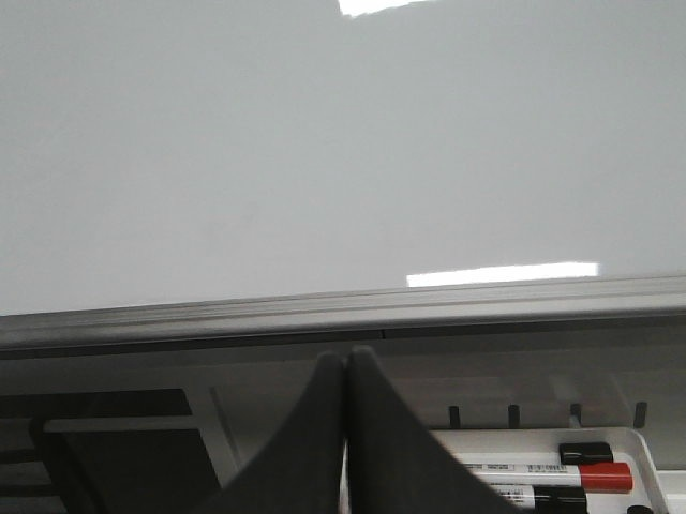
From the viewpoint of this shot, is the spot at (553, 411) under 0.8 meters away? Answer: Yes.
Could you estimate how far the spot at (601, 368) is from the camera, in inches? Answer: Around 12.6 inches.
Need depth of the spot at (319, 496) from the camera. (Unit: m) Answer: The spot at (319, 496) sits about 0.063 meters away.
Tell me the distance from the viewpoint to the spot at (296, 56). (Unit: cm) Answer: 30.6 centimeters.
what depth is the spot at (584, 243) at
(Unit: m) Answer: I'd estimate 0.266 meters.
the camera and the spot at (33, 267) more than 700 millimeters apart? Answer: No.
